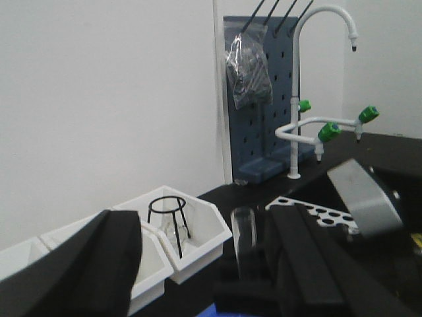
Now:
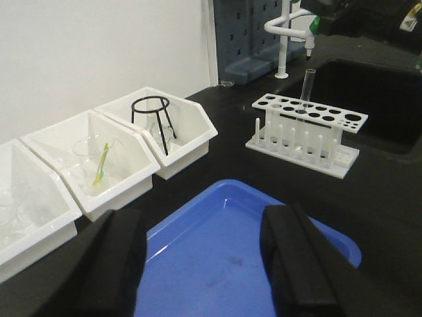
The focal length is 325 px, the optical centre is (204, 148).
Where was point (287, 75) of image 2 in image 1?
[299, 176]
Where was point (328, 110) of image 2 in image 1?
[342, 217]
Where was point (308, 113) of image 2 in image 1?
[321, 219]
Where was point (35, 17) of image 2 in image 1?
[72, 125]
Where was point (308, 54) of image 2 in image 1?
[319, 159]
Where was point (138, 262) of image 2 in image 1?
on the gripper
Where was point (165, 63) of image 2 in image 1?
[183, 163]
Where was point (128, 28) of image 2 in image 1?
[151, 133]
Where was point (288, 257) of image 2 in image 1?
on the gripper
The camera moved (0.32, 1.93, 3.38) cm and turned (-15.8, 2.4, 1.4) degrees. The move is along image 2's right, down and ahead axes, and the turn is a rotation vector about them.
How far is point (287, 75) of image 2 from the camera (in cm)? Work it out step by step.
In image 1: (299, 176)
Lens distortion: small
With the camera's turn undone = (299, 176) rotated by (15.8, -2.4, -1.4) degrees = (285, 84)
Parallax in y = 84 - 75 = 9 px, too small to triangulate
Estimated depth ~ 108.4 cm
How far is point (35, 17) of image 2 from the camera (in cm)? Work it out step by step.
In image 1: (72, 125)
Lens distortion: small
With the camera's turn undone = (72, 125) rotated by (15.8, -2.4, -1.4) degrees = (46, 33)
Parallax in y = 33 - 17 = 16 px
Pixels from centre = 33 - 148 = -115 px
Depth = (focal length * move down - pixels from centre * move ahead) / parallax = (325 * 1.93 - (-115) * 3.38) / 16 = (627.25 - (-388.7)) / 16 = 1015.95 / 16 = 63.5 cm
